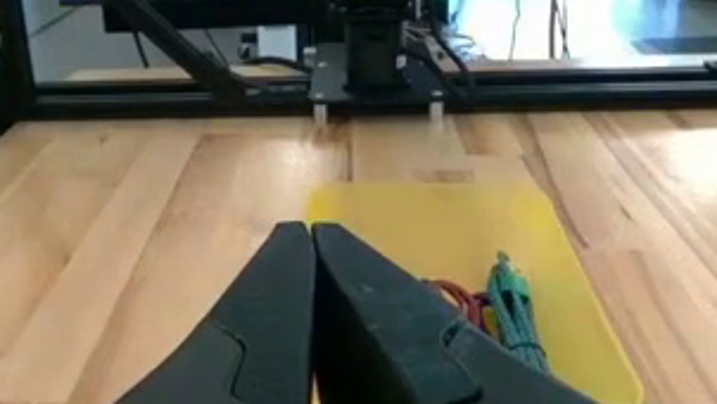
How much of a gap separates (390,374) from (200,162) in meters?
0.58

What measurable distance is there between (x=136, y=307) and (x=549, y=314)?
229 mm

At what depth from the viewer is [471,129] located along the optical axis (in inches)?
27.82

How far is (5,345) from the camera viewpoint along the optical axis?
404mm

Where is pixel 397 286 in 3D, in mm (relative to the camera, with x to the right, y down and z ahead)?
(4, 9, 86)

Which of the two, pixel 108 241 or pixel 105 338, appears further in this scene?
pixel 108 241

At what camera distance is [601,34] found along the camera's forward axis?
13.529ft

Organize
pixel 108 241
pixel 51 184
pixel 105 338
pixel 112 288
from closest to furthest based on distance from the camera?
1. pixel 105 338
2. pixel 112 288
3. pixel 108 241
4. pixel 51 184

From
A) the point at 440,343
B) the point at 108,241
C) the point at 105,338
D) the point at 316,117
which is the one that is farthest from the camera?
the point at 316,117

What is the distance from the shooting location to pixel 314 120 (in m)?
0.73

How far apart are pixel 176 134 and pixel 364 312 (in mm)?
644

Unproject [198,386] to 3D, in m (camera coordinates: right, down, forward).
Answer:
(-0.013, 0.015, 0.062)

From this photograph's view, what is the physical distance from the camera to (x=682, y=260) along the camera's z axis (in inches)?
19.63

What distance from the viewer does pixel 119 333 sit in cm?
41.5

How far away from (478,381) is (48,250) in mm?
481

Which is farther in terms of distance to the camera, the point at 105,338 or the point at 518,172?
the point at 518,172

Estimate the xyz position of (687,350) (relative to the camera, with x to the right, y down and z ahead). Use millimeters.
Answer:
(159, 71, 416)

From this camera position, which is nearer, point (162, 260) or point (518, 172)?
point (162, 260)

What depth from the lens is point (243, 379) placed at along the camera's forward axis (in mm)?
64

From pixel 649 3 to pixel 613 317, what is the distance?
188.92 inches

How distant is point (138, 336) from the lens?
1.357ft

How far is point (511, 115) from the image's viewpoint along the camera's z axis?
2.426 feet

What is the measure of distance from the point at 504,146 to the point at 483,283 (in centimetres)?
22.4
